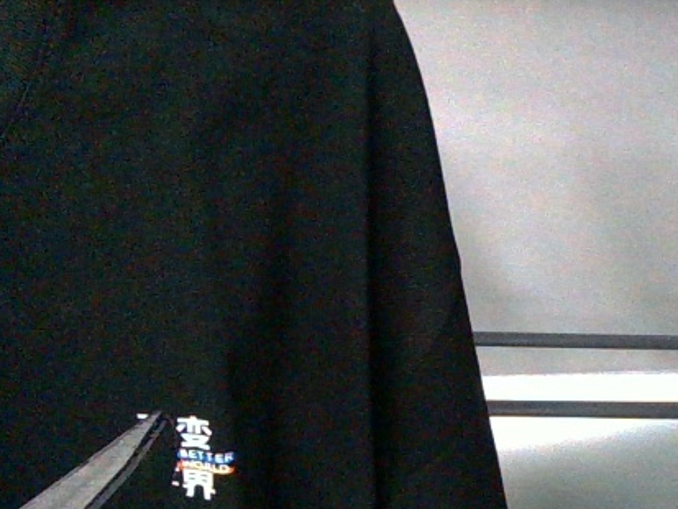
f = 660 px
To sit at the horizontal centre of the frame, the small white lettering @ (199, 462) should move right.
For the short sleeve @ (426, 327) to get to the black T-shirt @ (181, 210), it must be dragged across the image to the left.
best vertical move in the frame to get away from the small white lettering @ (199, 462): up
